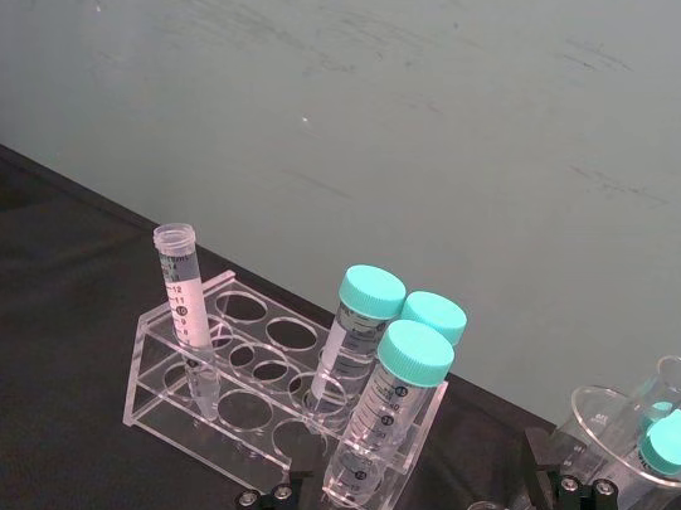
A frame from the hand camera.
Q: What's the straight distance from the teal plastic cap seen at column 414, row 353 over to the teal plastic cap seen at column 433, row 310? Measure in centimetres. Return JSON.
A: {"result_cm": 4.5}
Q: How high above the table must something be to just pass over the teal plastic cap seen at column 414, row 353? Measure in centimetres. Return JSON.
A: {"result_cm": 14.1}
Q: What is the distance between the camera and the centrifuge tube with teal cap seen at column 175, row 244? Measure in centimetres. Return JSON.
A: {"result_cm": 23.1}
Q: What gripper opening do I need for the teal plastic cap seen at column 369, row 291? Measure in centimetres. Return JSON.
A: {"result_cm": 3.2}
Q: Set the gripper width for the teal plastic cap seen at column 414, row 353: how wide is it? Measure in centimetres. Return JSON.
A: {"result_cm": 3.3}
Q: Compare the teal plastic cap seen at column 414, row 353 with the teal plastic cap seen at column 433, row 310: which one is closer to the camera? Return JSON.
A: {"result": "teal plastic cap seen at column 414, row 353"}
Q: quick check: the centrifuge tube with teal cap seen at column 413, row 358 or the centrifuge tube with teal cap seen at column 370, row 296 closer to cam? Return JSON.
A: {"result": "centrifuge tube with teal cap seen at column 413, row 358"}
